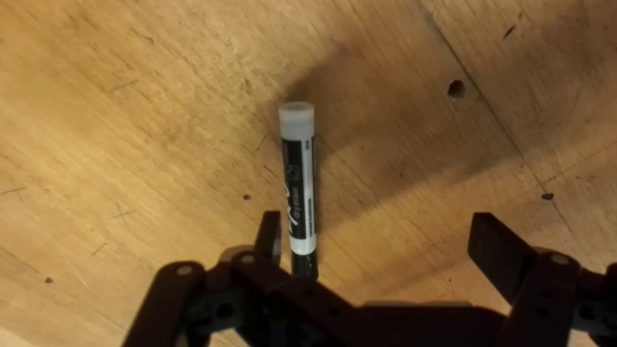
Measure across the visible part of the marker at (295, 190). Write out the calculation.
Physical span: about 1.6 cm
Edge pixels: (285, 190), (314, 190)
Span in the image = 314 - 285 = 29 px
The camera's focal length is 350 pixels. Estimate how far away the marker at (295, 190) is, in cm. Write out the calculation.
Distance from the camera = focal length * physical span / span in the image = 350 * 1.6 / 29 = 19.3 cm
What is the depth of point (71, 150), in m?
0.210
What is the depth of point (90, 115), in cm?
19.9
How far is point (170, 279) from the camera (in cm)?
10.3
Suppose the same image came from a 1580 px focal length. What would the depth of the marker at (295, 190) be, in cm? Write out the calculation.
Distance from the camera = focal length * physical span / span in the image = 1580 * 1.6 / 29 = 87.2 cm
